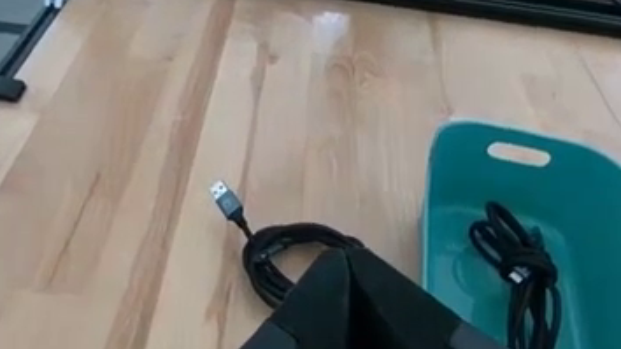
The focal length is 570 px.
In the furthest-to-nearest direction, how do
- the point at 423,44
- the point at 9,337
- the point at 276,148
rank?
the point at 423,44 → the point at 276,148 → the point at 9,337

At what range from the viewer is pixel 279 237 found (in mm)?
403

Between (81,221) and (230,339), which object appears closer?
(230,339)

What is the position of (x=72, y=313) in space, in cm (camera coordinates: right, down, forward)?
(-15.0, 8.8, 35.3)

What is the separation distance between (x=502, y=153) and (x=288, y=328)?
0.413 meters

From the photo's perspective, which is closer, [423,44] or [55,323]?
[55,323]

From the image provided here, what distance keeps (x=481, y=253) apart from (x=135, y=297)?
252 millimetres

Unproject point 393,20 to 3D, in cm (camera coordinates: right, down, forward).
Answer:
(9.8, -18.3, 68.0)

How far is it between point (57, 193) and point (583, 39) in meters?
0.625

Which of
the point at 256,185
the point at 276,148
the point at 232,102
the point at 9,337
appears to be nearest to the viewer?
the point at 9,337

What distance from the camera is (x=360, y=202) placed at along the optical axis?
18.15 inches

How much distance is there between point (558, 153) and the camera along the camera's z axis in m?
0.432

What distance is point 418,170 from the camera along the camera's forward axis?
0.497 meters

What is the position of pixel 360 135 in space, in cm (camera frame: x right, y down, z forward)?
(4.5, -3.5, 52.0)

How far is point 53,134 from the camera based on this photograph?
46.5 cm

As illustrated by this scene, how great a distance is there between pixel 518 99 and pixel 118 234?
42.2cm

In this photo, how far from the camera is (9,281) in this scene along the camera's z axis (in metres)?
0.363

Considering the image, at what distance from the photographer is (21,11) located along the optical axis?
6.840 feet

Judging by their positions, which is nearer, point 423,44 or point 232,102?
point 232,102

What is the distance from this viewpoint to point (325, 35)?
63.7cm

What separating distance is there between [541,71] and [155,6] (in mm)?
438

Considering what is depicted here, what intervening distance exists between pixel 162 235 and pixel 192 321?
0.243 ft

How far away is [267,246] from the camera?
0.395 meters
